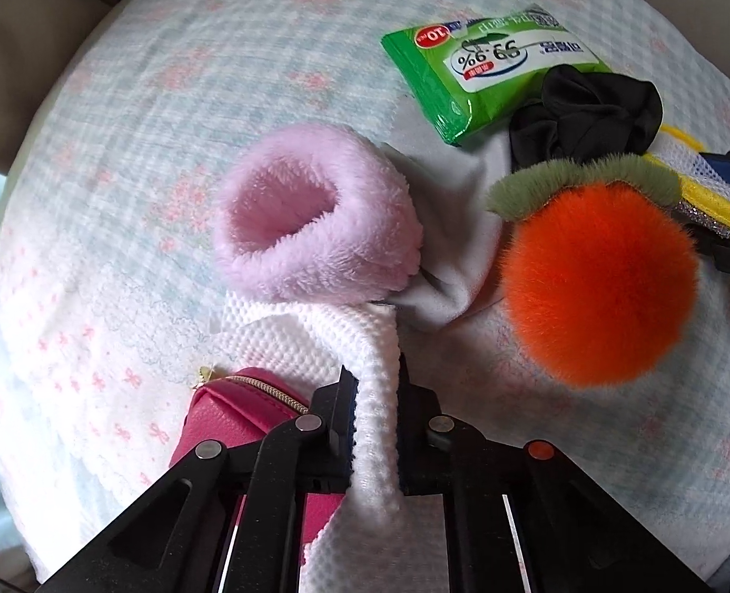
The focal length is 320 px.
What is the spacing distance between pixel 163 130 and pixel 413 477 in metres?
0.227

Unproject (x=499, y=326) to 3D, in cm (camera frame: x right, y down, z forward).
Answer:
(5.6, 1.3, 12.9)

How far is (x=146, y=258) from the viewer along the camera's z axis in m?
0.157

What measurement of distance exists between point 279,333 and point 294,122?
0.104 m

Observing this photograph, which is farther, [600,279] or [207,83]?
[207,83]

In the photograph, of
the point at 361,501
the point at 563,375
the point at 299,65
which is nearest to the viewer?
the point at 361,501

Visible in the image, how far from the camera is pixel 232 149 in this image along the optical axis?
15.1cm

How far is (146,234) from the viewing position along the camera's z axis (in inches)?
6.20

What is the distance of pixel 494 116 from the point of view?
11.1cm

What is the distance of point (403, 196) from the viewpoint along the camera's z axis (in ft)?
0.288

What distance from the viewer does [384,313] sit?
119mm

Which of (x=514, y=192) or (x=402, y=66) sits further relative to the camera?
(x=402, y=66)

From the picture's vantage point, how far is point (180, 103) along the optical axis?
6.32 inches

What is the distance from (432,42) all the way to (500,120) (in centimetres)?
5.0

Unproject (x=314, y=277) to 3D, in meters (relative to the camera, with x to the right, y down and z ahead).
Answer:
(-0.014, -0.005, 0.089)

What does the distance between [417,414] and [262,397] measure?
5.5cm

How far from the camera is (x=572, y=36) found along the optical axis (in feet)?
0.318

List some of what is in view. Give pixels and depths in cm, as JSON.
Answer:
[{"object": "white waffle-textured cloth", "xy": [370, 378], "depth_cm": 9.3}, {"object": "black fabric scrunchie", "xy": [585, 115], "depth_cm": 8.9}]
